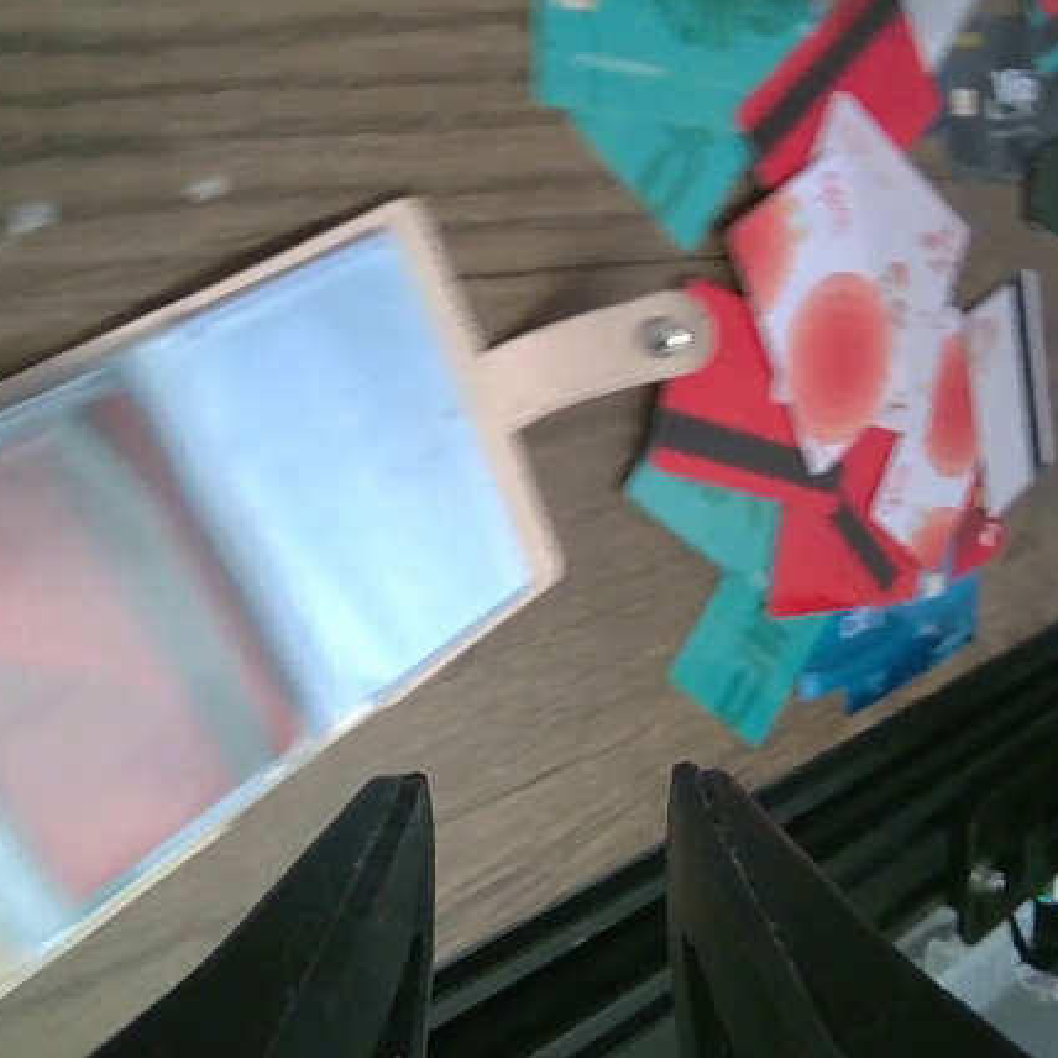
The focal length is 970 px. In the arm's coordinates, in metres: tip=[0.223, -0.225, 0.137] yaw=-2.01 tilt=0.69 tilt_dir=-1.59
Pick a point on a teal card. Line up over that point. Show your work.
Teal card: at (730, 527)
Going straight down, the gripper lands at: (188, 576)
Error right in the picture ≈ 0.162 m
Error up in the picture ≈ -0.015 m (measured parallel to the ground, though from here the point appears above the landing spot)
Picture right, in the arm's axes = (cos(yaw), sin(yaw)) = (cos(-2.01), sin(-2.01)) = (-0.425, -0.905)
Picture up, in the arm's axes = (-sin(yaw), cos(yaw)) = (0.905, -0.425)
Move = error right · picture right + error up · picture up = 0.162 · (-0.425, -0.905) + (-0.015) · (0.905, -0.425) = (-0.082, -0.140) m
Goal = tip + move = (0.223, -0.225) + (-0.082, -0.140) = (0.141, -0.365) m
Distance to move = √((-0.082)² + (-0.140)²) = 0.162 m
Lined up before moving (within 0.02 m)? 0.162 ≥ 0.02, so no
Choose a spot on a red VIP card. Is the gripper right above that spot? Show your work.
Red VIP card: at (863, 53)
Going straight down, the gripper lands at: (188, 576)
Error right in the picture ≈ 0.214 m
Error up in the picture ≈ 0.127 m
Picture right, in the arm's axes = (cos(yaw), sin(yaw)) = (cos(-2.01), sin(-2.01)) = (-0.425, -0.905)
Picture up, in the arm's axes = (-sin(yaw), cos(yaw)) = (0.905, -0.425)
Move = error right · picture right + error up · picture up = 0.214 · (-0.425, -0.905) + 0.127 · (0.905, -0.425) = (0.024, -0.248) m
Goal = tip + move = (0.223, -0.225) + (0.024, -0.248) = (0.247, -0.473) m
Distance to move = √(0.024² + (-0.248)²) = 0.249 m
Lined up (within 0.02 m)? 0.249 ≥ 0.02, so no
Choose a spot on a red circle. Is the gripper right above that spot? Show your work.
Red circle: at (841, 332)
Going straight down, the gripper lands at: (188, 576)
Error right in the picture ≈ 0.206 m
Error up in the picture ≈ 0.043 m
Picture right, in the arm's axes = (cos(yaw), sin(yaw)) = (cos(-2.01), sin(-2.01)) = (-0.425, -0.905)
Picture up, in the arm's axes = (-sin(yaw), cos(yaw)) = (0.905, -0.425)
Move = error right · picture right + error up · picture up = 0.206 · (-0.425, -0.905) + 0.043 · (0.905, -0.425) = (-0.049, -0.205) m
Goal = tip + move = (0.223, -0.225) + (-0.049, -0.205) = (0.174, -0.430) m
Distance to move = √((-0.049)² + (-0.205)²) = 0.211 m
Lined up (within 0.02 m)? 0.211 ≥ 0.02, so no
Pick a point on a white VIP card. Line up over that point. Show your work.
White VIP card: at (1012, 399)
Going straight down, the gripper lands at: (188, 576)
Error right in the picture ≈ 0.323 m
Error up in the picture ≈ 0.014 m
Picture right, in the arm's axes = (cos(yaw), sin(yaw)) = (cos(-2.01), sin(-2.01)) = (-0.425, -0.905)
Picture up, in the arm's axes = (-sin(yaw), cos(yaw)) = (0.905, -0.425)
Move = error right · picture right + error up · picture up = 0.323 · (-0.425, -0.905) + 0.014 · (0.905, -0.425) = (-0.125, -0.298) m
Goal = tip + move = (0.223, -0.225) + (-0.125, -0.298) = (0.098, -0.523) m
Distance to move = √((-0.125)² + (-0.298)²) = 0.323 m
Lined up before moving (within 0.02 m)? 0.323 ≥ 0.02, so no
